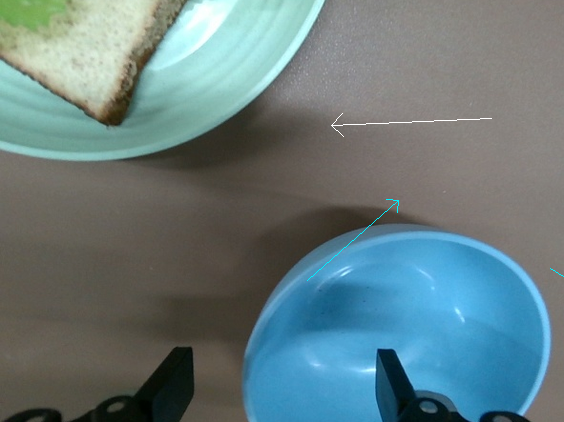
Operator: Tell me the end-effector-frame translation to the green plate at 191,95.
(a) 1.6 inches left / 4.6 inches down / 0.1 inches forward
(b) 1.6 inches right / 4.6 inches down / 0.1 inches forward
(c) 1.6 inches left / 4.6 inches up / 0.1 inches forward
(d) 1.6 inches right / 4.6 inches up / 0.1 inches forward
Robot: (c)
